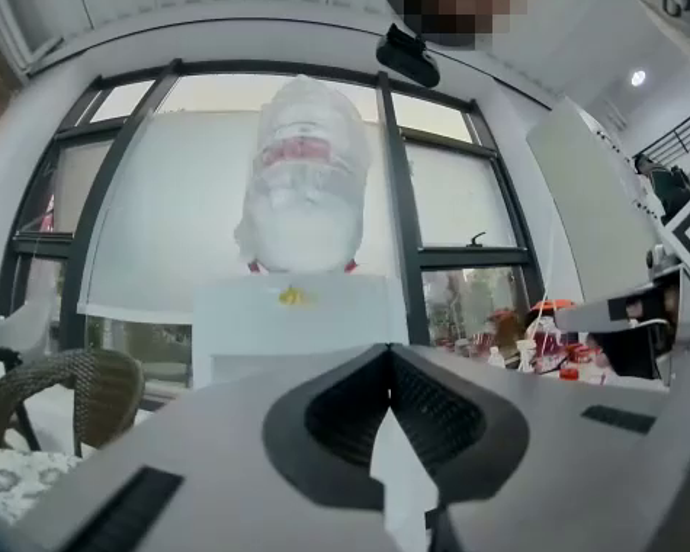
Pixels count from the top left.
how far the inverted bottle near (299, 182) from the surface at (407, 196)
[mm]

Approximately 818 mm

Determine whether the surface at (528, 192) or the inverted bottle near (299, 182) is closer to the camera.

The inverted bottle near (299, 182)

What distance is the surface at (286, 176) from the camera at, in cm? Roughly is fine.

Approximately 37 cm

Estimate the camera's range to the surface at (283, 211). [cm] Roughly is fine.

Approximately 37 cm

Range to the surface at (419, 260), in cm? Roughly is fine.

Approximately 97 cm

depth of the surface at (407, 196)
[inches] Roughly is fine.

Approximately 41 in

